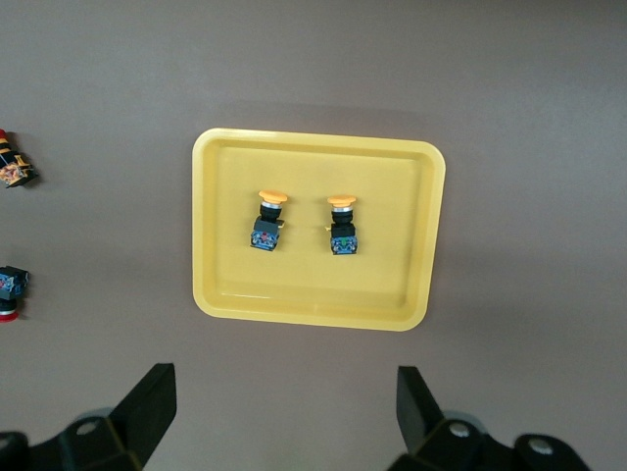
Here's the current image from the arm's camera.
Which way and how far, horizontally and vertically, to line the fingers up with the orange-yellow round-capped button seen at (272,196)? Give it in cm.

4.4 centimeters to the left and 7.3 centimeters up, roughly.

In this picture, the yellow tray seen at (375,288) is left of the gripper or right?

I'd say right.

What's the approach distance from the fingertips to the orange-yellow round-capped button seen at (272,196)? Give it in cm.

35.7 centimeters or so.

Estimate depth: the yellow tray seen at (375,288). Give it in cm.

Its depth is about 56.2 centimeters.

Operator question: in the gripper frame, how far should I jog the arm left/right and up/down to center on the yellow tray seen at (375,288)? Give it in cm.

The in-plane displacement from the gripper axis to the yellow tray seen at (375,288) amounts to 10.3 centimeters to the right and 6.3 centimeters down.

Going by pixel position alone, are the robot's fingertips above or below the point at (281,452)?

In the picture, the robot's fingertips are above the point at (281,452).

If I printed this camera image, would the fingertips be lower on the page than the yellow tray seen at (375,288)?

Yes.

